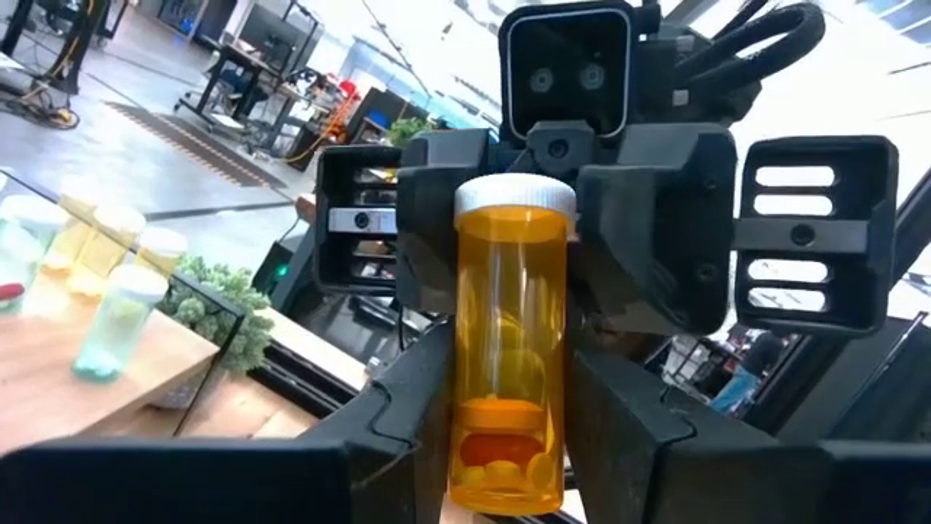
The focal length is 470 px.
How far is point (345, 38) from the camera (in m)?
4.74
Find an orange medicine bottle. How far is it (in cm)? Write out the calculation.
Pixel: (515, 205)
Opposite edges: (455, 343), (561, 345)
Apparent size = sqrt((561 - 455)**2 + (345 - 343)**2) = 106 px
Physical size ~ 2.1 cm
Depth = focal length * physical size / apparent size = 470 * 2.1 / 106 = 9.3 cm
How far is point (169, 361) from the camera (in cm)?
29.9
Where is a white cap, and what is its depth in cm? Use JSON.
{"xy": [137, 281], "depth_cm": 24.8}
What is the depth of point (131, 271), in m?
0.25
